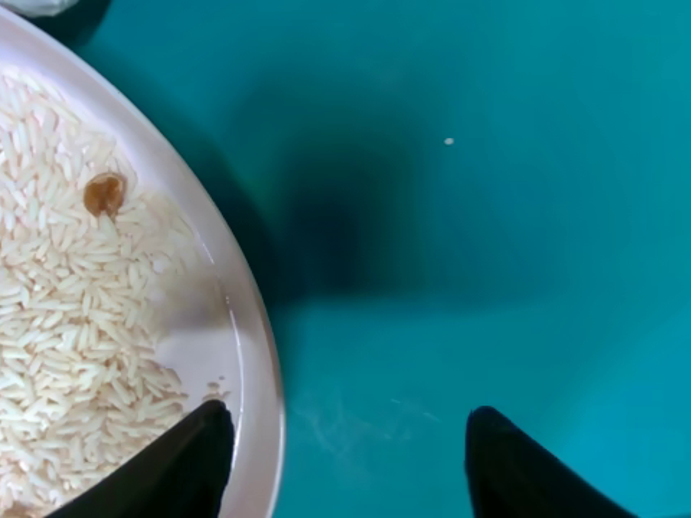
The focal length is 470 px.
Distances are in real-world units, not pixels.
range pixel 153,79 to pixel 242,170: 29 millimetres
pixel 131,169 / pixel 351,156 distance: 51 millimetres
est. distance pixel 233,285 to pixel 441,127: 62 millimetres
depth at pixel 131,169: 107 millimetres
